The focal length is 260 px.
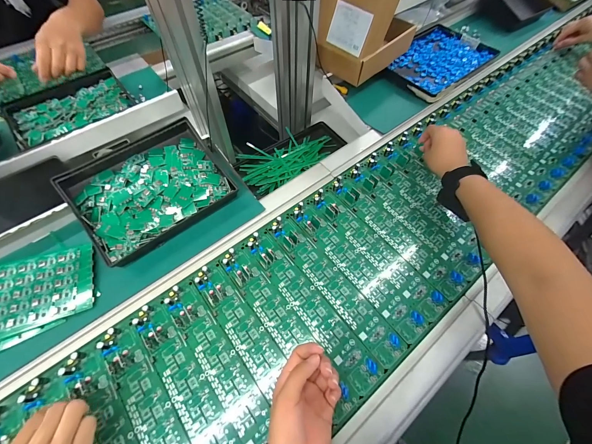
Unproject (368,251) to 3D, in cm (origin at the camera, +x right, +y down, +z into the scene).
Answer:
(12.1, 4.8, 43.6)

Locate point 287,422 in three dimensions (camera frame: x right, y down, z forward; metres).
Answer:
(-0.008, 0.186, 0.241)

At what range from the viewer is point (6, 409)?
1.058 ft

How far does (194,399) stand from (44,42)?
2.481 feet

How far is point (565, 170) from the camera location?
0.525 m

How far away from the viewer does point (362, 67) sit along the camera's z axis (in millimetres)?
536

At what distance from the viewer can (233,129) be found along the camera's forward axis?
3.917 feet

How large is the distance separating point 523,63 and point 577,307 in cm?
78.4

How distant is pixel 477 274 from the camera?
41.0cm

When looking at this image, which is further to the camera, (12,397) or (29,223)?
(29,223)

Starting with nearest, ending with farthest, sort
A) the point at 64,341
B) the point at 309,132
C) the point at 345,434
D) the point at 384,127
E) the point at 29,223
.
the point at 345,434 → the point at 64,341 → the point at 29,223 → the point at 384,127 → the point at 309,132

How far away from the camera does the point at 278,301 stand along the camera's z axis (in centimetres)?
39.4

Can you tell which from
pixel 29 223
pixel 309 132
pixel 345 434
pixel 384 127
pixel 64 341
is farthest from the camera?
pixel 309 132

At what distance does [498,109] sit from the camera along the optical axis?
2.047ft

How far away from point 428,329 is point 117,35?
1151mm

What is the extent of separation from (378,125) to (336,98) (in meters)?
0.116

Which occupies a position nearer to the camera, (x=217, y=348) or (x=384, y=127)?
(x=217, y=348)

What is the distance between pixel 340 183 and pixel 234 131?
864 millimetres

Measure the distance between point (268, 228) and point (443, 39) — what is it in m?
0.760

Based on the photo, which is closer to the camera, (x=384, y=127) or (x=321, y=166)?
(x=321, y=166)

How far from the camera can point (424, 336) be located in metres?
0.367

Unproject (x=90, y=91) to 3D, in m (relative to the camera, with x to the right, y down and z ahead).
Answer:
(-0.474, -0.301, 0.599)

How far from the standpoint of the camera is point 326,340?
1.208 feet
